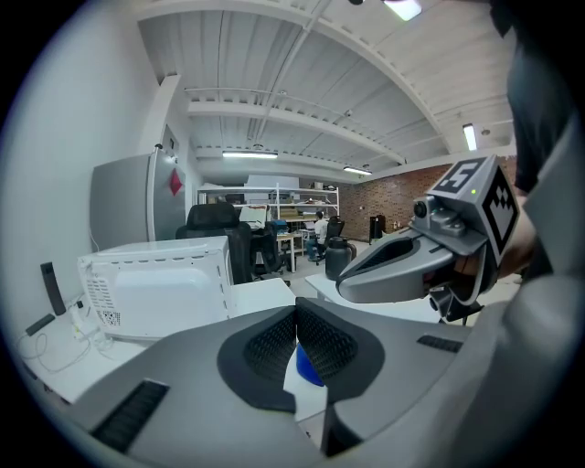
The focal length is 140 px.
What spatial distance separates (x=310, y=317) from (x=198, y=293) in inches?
10.97

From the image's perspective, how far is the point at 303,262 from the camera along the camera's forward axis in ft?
10.65

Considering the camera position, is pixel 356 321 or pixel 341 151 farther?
pixel 341 151

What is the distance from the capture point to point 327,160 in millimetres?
4096

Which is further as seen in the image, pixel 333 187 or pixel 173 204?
pixel 333 187

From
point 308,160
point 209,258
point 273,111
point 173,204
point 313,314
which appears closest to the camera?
point 313,314

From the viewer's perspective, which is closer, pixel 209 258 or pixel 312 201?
pixel 209 258

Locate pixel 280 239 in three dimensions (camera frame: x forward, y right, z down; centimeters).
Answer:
(253.6, -26.8, 13.6)

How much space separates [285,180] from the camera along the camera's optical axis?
13.800 feet

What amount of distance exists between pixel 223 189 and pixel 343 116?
2.97 meters

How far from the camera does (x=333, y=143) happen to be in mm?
3034

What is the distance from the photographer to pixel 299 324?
9.6 cm

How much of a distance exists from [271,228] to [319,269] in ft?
5.52

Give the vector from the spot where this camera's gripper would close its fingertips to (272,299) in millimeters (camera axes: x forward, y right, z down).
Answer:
(409, -96, 220)

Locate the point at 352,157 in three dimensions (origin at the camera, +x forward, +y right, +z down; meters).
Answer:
(3.784, 1.781, -2.291)

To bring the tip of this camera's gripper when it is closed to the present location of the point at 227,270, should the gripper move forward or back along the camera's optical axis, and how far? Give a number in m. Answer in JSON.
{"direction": "forward", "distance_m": 0.205}

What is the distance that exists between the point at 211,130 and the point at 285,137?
5.138 feet

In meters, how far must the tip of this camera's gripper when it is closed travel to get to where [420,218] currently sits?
0.14

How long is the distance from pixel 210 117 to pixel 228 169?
162.5cm

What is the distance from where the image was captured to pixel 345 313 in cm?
7.5

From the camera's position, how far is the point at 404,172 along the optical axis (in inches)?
147.93

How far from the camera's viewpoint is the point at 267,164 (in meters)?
3.67

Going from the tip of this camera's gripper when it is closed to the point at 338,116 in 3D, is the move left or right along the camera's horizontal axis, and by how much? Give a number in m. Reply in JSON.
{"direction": "right", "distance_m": 0.789}

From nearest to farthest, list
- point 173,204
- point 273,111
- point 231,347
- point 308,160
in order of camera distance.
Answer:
point 231,347
point 173,204
point 273,111
point 308,160

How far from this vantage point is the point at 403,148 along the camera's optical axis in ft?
9.33

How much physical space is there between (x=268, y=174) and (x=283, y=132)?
1483mm

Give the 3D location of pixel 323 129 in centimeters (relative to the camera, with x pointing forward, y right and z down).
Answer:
(219.0, 52.8, -190.3)
